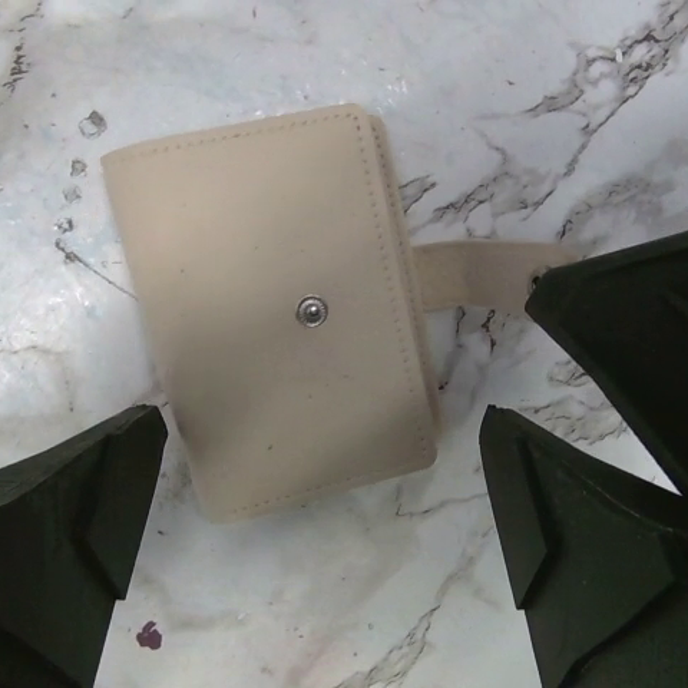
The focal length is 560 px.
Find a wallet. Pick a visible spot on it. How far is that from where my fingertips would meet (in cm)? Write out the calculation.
Where the fingertips would meet: pixel (320, 422), depth ≈ 14.9 cm
Wallet: pixel (277, 308), depth ≈ 15.3 cm
Ahead = object depth - fingertip depth = 15.3 - 14.9 = 0.4 cm
Right of the fingertips ≈ -1.2 cm
Down from the fingertips ≈ -3.0 cm
Straight-line distance = √(ahead² + right² + down²) = √(0.4² + (-1.2)² + (-3.0)²) = 3.3 cm
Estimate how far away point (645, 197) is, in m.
0.196
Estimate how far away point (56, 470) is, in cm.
9.6
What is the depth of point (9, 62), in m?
0.147
